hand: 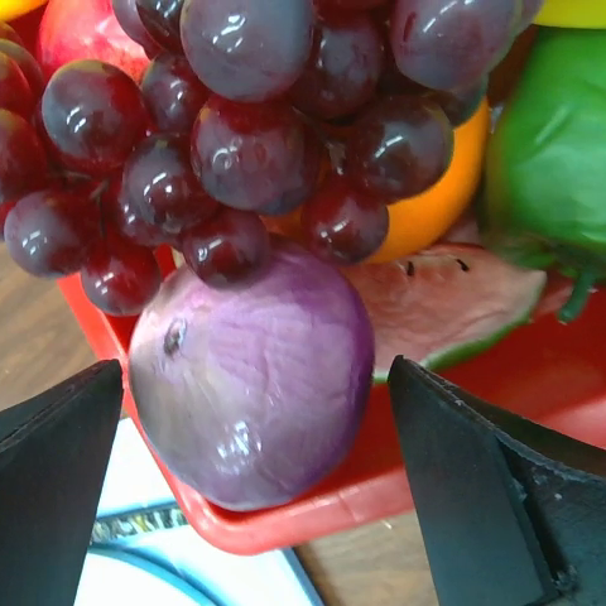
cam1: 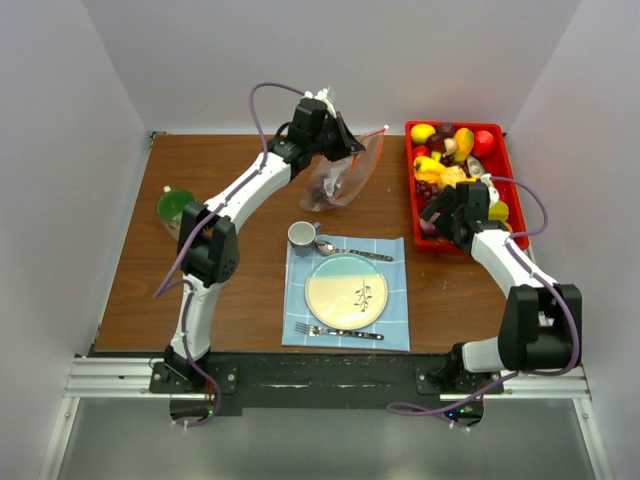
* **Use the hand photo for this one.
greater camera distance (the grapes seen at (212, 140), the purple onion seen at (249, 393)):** the purple onion
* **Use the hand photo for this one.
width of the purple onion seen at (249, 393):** 66mm
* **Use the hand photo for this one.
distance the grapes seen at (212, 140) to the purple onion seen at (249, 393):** 59mm
